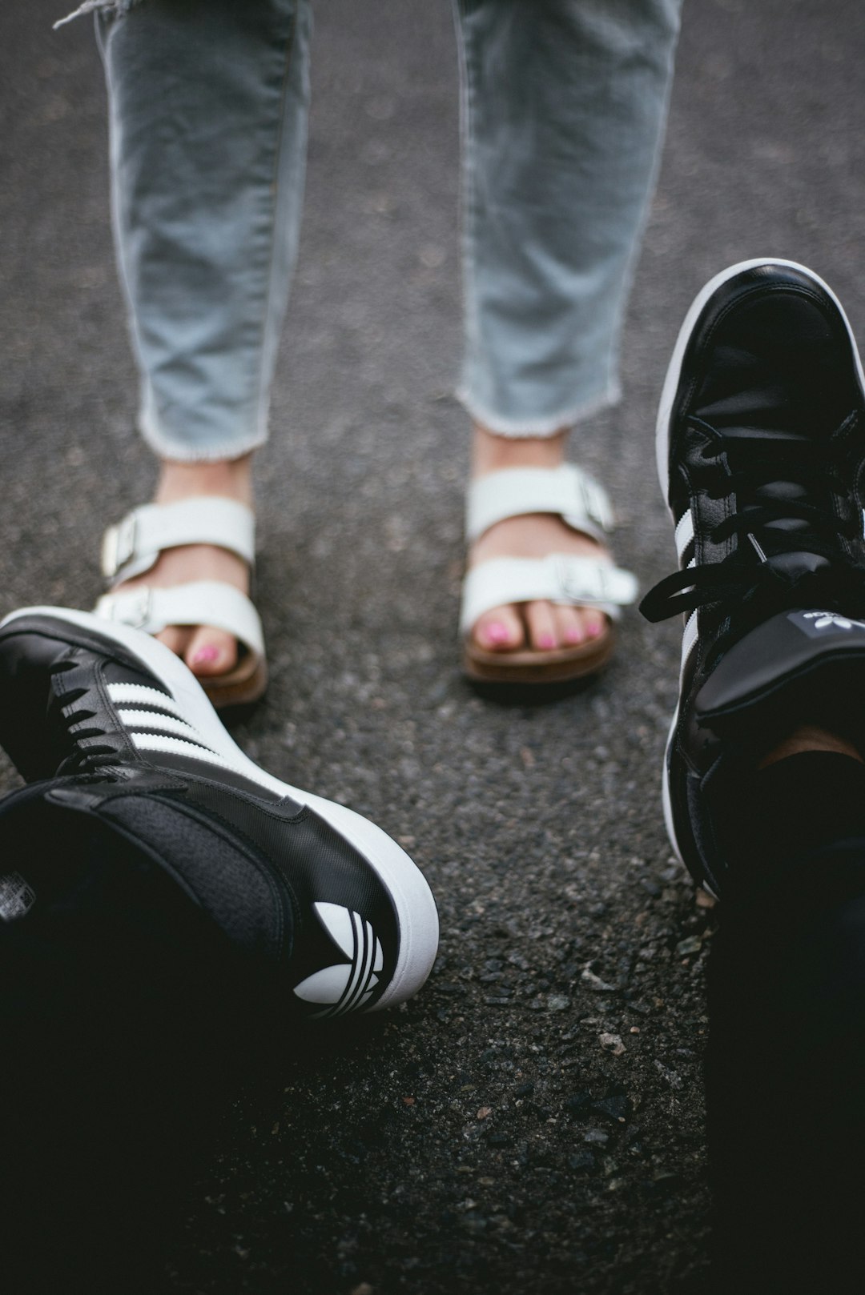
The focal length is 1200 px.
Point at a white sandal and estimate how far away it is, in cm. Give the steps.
Pixel: (542, 572)
Opposite edges: (537, 681), (545, 469)
Span in the image = √((545 - 537)² + (681 - 469)²) = 212 px
True span ≈ 12.9 cm
Depth = focal length · true span / span in the image = 1200 · 12.9 / 212 = 73.0 cm
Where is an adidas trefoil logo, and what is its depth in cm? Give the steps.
Pixel: (343, 974)
Opposite edges: (335, 1016), (353, 912)
Span in the image = √((353 - 335)² + (1016 - 912)²) = 106 px
True span ≈ 4.6 cm
Depth = focal length · true span / span in the image = 1200 · 4.6 / 106 = 52.1 cm
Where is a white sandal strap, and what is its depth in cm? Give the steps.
Pixel: (546, 584)
Opposite edges: (463, 588), (636, 580)
Span in the image = √((636 - 463)² + (588 - 580)²) = 173 px
True span ≈ 10.4 cm
Depth = focal length · true span / span in the image = 1200 · 10.4 / 173 = 72.1 cm
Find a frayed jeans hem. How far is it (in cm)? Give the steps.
Pixel: (538, 423)
Opposite edges: (472, 420), (617, 403)
Span in the image = √((617 - 472)² + (420 - 403)²) = 146 px
True span ≈ 9.1 cm
Depth = focal length · true span / span in the image = 1200 · 9.1 / 146 = 74.8 cm
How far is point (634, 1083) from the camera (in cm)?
55.2
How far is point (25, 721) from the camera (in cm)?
62.1
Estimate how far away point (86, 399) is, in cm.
94.6
